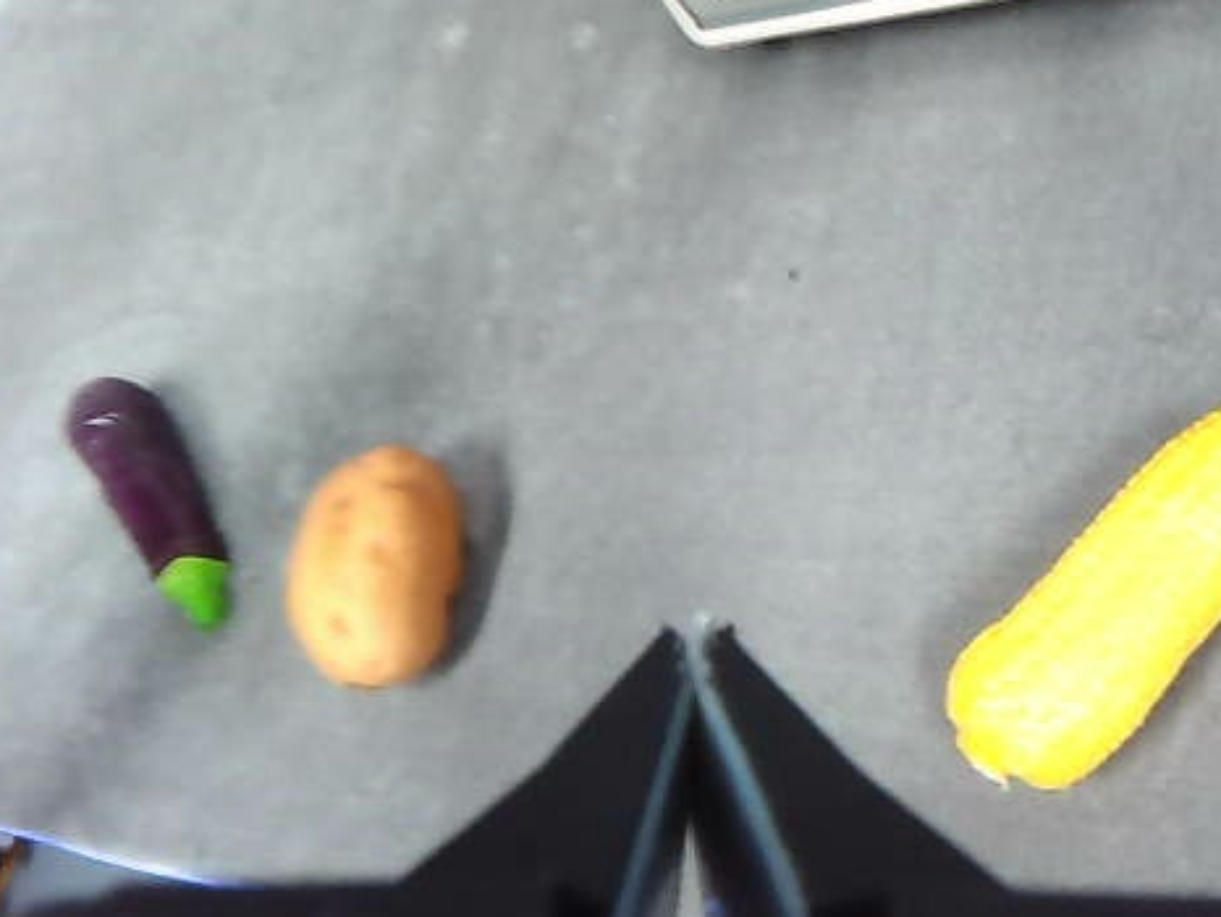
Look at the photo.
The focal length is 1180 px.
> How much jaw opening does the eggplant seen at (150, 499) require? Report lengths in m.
I'd put it at 0.041 metres.
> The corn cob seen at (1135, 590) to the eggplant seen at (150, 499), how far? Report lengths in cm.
roughly 42.8 centimetres
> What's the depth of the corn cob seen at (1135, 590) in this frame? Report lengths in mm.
I'd estimate 306 millimetres.
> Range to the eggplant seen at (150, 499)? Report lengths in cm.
I'd say 53.5 centimetres.
